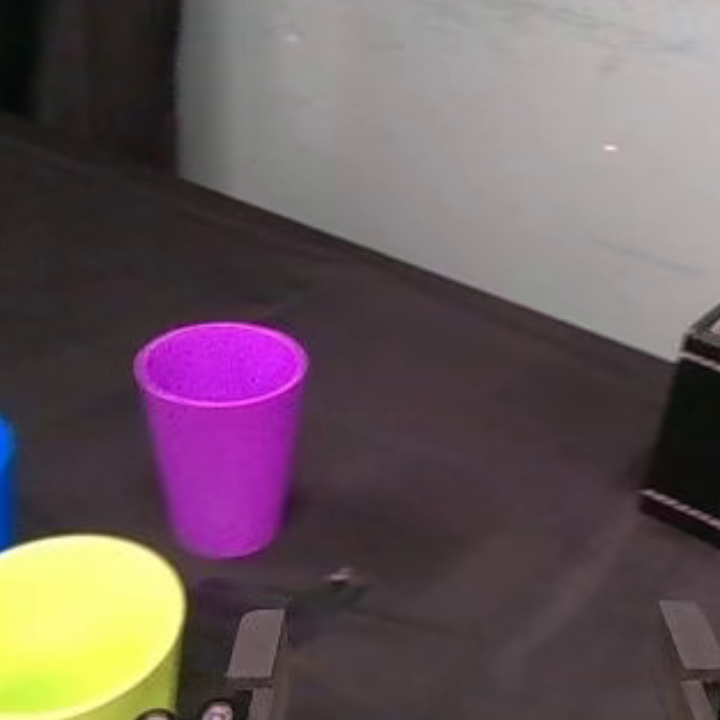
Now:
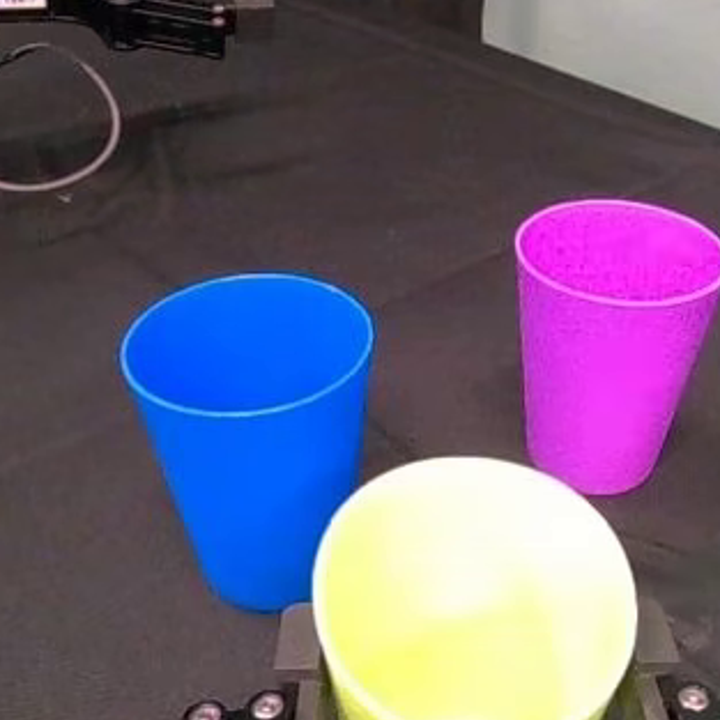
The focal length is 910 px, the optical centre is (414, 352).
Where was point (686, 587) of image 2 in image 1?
[294, 620]
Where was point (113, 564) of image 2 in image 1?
out of view
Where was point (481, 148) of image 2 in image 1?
[157, 272]
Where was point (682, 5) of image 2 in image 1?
[352, 134]
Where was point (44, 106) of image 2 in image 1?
out of view
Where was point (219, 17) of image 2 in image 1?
out of view
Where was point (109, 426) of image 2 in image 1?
out of view
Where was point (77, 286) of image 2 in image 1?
out of view
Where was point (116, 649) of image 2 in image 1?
out of view
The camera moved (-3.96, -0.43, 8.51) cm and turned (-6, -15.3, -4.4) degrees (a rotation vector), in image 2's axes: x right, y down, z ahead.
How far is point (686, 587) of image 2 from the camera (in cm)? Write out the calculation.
In image 1: (294, 620)
Lens distortion: small
Without the rotation = (294, 620) rotated by (6, 15.3, 4.4) degrees = (522, 518)
Parallax in x = 522 − 686 = -164 px
Pixels from centre = 522 − 414 = 108 px
Depth = (focal length × move right − pixels from centre × move ahead) ÷ parallax = (910 × (-3.96) − 108 × 8.51) ÷ (-164) = (-3603.6 − 919.08) ÷ (-164) = -4522.68 ÷ (-164) = 27.6 cm
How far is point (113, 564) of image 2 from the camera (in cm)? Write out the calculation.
In image 1: out of view, so can't triangulate
Estimated depth ≈ 27.6 cm
